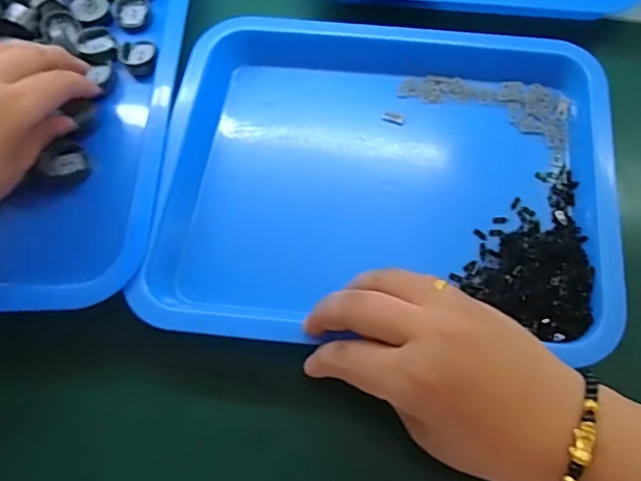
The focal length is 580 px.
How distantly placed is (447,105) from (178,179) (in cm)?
19.1

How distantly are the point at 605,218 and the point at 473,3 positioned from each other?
19.3 centimetres

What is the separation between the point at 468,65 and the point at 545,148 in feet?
0.284

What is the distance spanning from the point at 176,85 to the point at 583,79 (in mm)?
274

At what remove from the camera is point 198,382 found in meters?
0.348

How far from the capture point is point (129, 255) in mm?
355

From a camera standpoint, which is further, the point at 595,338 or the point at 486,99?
the point at 486,99

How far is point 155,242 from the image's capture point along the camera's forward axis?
0.360 metres

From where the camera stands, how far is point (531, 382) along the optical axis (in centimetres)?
25.9

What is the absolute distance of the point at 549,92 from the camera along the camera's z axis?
0.389 meters

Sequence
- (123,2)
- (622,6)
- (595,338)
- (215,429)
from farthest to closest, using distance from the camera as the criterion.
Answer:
(123,2)
(622,6)
(215,429)
(595,338)

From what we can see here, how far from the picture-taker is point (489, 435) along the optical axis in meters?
0.251

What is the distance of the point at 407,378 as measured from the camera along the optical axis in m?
0.258

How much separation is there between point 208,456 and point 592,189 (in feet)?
0.894

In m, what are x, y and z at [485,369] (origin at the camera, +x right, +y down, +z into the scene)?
(0.074, 0.057, 0.255)

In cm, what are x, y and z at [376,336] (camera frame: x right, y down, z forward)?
(2.7, 4.3, 27.2)

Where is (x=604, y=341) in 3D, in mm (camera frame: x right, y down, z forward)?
(155, 55, 305)

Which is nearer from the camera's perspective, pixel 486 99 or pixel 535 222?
pixel 535 222

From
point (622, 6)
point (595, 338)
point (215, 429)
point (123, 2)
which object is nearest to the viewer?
point (595, 338)

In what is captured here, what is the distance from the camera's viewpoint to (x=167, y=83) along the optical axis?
0.398 metres

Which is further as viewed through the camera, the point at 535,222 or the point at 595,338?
the point at 535,222

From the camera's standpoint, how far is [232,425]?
1.127ft
